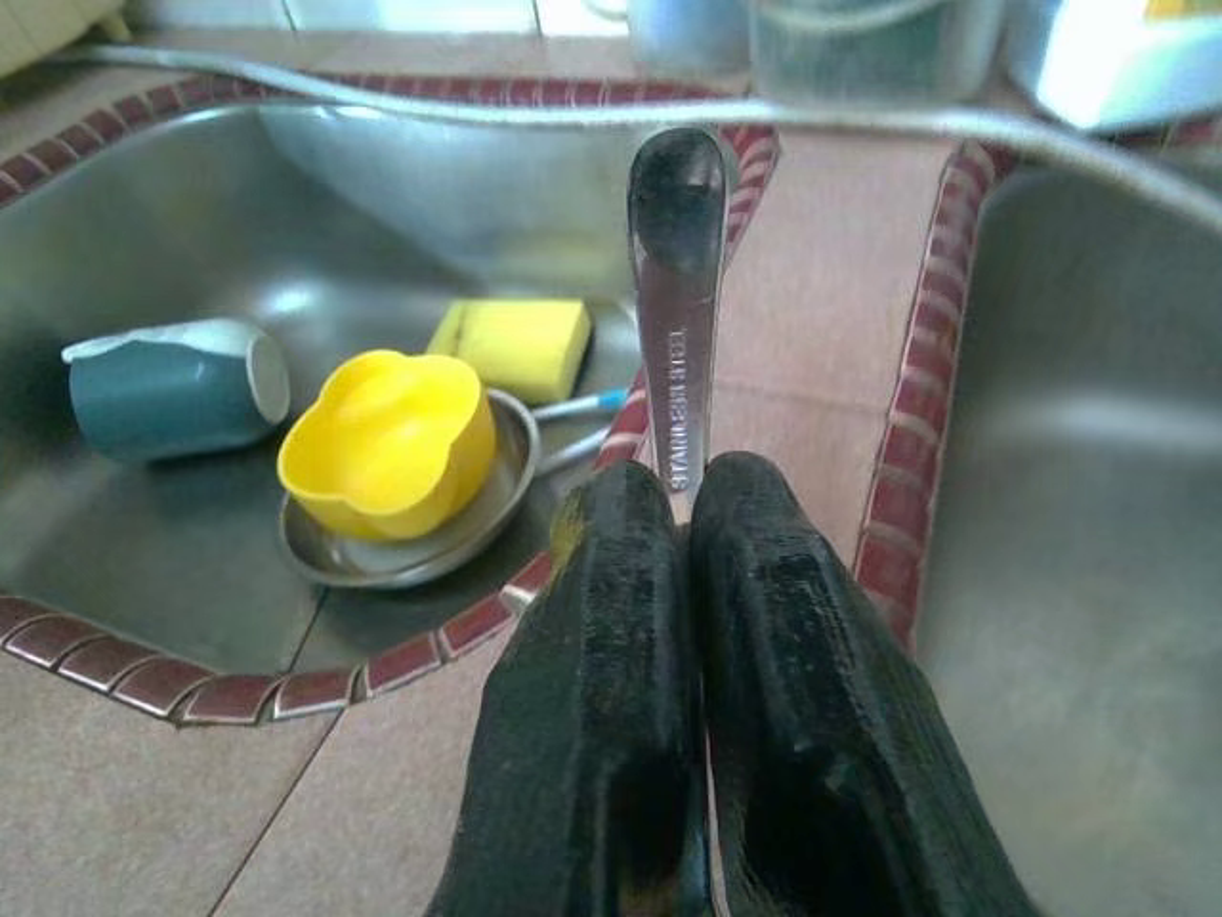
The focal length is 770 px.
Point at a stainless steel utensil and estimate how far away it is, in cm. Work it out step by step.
Position in the image: (667, 308)
Endpoints: (655, 451), (686, 128)
Span in pixels = sqrt((686 - 655)^2 + (451 - 128)^2) = 324 px
Real span ≈ 4.4 cm
Depth = focal length * real span / span in pixels = 770 * 4.4 / 324 = 10.5 cm
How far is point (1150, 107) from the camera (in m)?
0.290
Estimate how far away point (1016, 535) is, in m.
0.352
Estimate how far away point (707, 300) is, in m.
0.111
